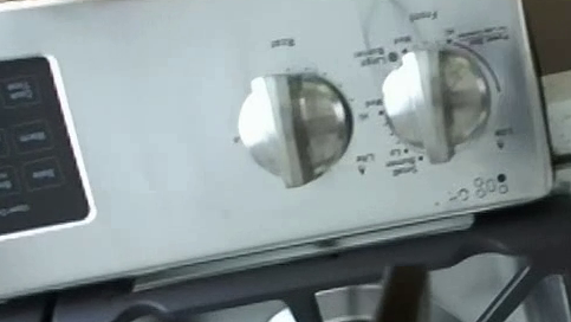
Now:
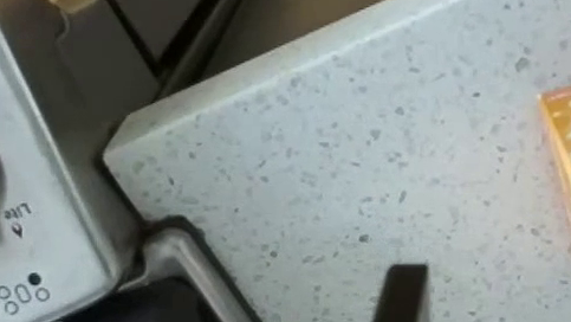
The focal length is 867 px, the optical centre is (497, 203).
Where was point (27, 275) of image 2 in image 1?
[498, 174]
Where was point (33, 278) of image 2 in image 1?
[501, 177]
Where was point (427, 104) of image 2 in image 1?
out of view
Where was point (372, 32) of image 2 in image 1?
out of view
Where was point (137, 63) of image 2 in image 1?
hidden
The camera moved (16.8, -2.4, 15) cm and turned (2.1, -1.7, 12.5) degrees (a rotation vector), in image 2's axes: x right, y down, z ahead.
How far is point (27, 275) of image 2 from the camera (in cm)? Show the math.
In image 1: (498, 174)
Lens distortion: small
With the camera's turn undone = (498, 174) rotated by (-2.1, 1.7, -12.5) degrees = (521, 203)
Shift in x = 521 − 27 = 494 px
Pixels from centre = 521 − 497 = 24 px
Depth = (focal length × move right − pixels from centre × move ahead) ÷ shift = (867 × 16.8 − 24 × 15) ÷ 494 = (14565.6 − 360) ÷ 494 = 14205.6 ÷ 494 = 28.8 cm
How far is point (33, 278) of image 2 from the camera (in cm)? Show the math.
In image 1: (501, 177)
Lens distortion: small
With the camera's turn undone = (501, 177) rotated by (-2.1, 1.7, -12.5) degrees = (524, 205)
Shift in x = 524 − 33 = 491 px
Pixels from centre = 524 − 497 = 27 px
Depth = (focal length × move right − pixels from centre × move ahead) ÷ shift = (867 × 16.8 − 27 × 15) ÷ 491 = (14565.6 − 405) ÷ 491 = 14160.6 ÷ 491 = 28.8 cm
